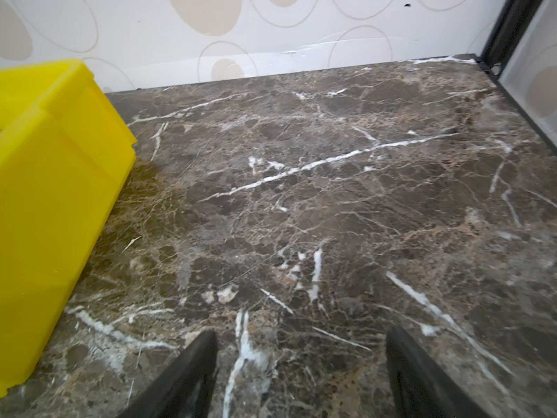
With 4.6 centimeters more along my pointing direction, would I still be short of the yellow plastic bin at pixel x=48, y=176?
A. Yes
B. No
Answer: A
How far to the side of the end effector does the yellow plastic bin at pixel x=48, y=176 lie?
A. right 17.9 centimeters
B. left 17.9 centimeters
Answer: B
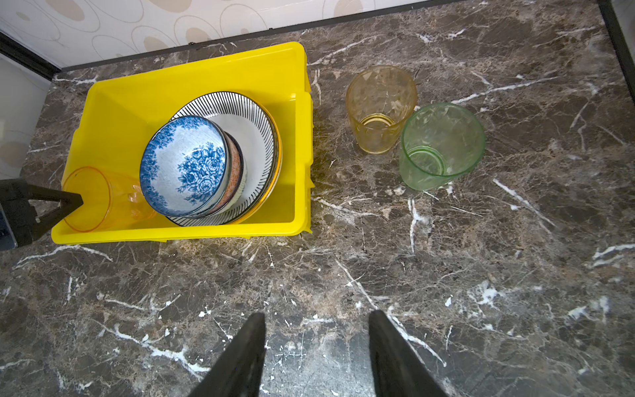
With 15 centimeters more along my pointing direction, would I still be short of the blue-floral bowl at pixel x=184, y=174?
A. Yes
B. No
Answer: A
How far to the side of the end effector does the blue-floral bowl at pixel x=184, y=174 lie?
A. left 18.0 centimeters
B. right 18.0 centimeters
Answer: A
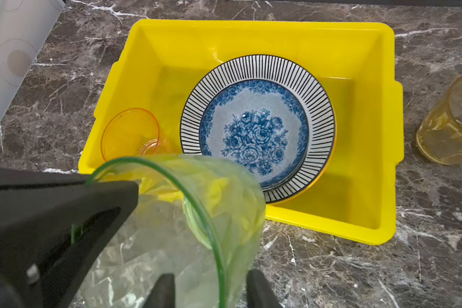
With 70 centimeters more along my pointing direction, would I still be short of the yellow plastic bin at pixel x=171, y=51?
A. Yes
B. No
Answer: B
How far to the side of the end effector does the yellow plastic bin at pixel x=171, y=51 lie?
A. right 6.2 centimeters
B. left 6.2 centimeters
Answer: B
